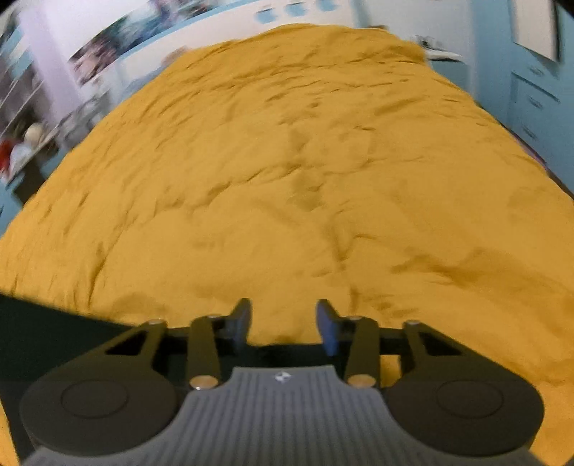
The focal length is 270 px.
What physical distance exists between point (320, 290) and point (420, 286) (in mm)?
78

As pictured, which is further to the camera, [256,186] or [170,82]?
[170,82]

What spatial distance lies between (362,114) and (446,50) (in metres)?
1.38

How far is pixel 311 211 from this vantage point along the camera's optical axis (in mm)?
268

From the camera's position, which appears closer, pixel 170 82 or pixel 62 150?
pixel 170 82

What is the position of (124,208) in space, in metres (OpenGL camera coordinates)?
(-0.285, 0.058, -0.418)

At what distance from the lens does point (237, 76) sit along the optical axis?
2.683 ft

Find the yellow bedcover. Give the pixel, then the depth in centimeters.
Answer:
[287,179], 31.5 centimeters

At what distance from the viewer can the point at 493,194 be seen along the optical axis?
223 mm

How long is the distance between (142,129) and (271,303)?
865 millimetres

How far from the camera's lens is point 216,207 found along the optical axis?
31.9 centimetres

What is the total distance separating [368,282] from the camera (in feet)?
0.65

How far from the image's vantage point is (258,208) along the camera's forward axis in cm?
29.1

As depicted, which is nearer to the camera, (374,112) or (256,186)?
(256,186)

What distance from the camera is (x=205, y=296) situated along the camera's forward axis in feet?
0.75

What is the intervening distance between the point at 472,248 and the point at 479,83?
5.887ft

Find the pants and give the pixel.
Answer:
(54,330)

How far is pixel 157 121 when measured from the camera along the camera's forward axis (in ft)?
2.60

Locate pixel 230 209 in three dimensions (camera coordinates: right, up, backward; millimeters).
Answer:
(-62, 37, -307)
